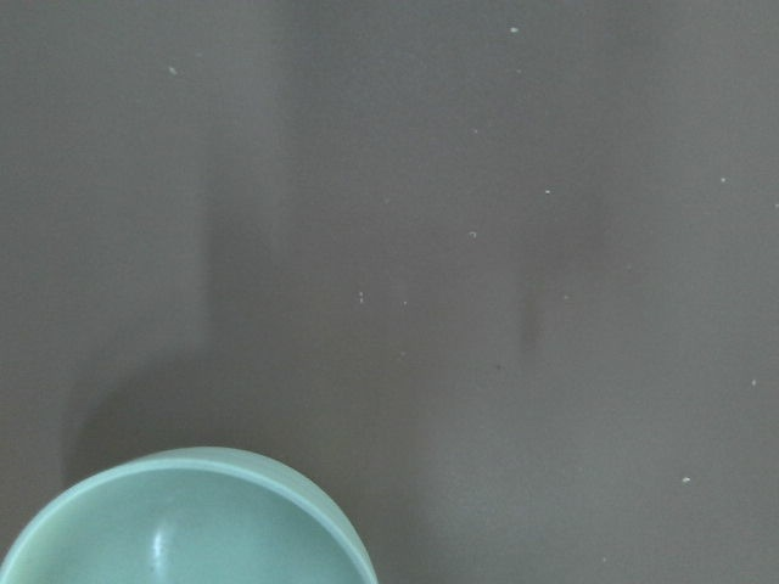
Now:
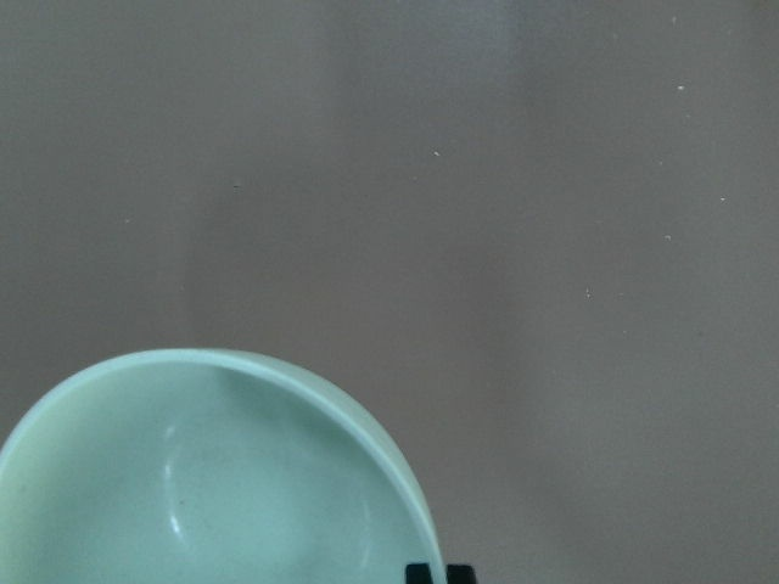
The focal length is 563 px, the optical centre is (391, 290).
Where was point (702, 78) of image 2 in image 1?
[542, 21]
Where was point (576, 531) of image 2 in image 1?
out of view
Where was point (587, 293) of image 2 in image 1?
[359, 298]
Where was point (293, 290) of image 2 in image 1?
out of view
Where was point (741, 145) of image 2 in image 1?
[580, 122]
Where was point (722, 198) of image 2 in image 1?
[546, 191]
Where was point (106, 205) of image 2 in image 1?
out of view
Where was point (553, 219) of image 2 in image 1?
[324, 190]
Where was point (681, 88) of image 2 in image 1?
[513, 30]
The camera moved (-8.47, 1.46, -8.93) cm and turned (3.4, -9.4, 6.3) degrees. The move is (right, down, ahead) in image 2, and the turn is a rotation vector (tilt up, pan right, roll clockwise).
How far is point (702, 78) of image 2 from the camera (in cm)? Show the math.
Match in image 1: (542, 21)
Lens distortion: small
Without the rotation = (542, 21) rotated by (-3.4, 9.4, -6.3) degrees = (610, 27)
Disparity in x = 610 - 702 = -92 px
Pixels from centre = 610 - 391 = 219 px
Depth = (focal length · move right - pixels from centre · move ahead) / disparity = (563 · (-8.47) - 219 · (-8.93)) / (-92) = (-4768.61 - (-1955.67)) / (-92) = -2812.94 / (-92) = 30.6 cm
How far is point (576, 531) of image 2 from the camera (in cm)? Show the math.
Match in image 1: out of view, so can't triangulate
Depth ≈ 32.6 cm
